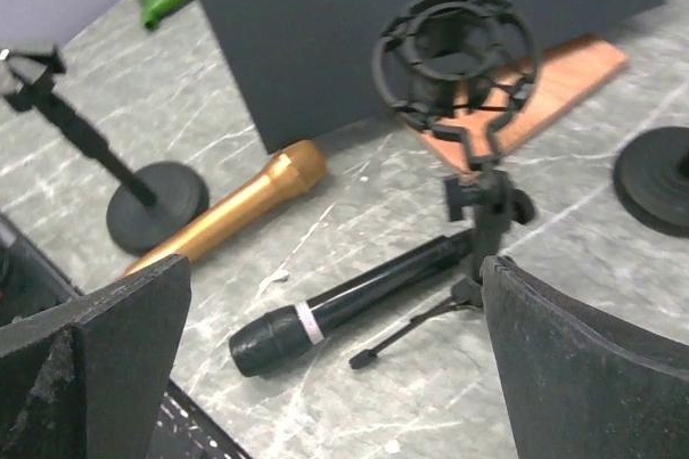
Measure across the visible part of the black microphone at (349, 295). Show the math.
Physical size ≈ 20.9 cm
Edge pixels: (234, 363), (456, 233)
Apparent size = √((456 - 234)² + (363 - 233)²) = 257 px
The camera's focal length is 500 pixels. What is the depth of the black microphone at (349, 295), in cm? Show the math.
Depth = focal length × physical size / apparent size = 500 × 20.9 / 257 = 40.7 cm
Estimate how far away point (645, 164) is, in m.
0.43
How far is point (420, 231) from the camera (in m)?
0.46
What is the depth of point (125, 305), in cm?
10.7
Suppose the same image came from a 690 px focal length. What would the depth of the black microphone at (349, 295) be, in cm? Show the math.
Depth = focal length × physical size / apparent size = 690 × 20.9 / 257 = 56.1 cm
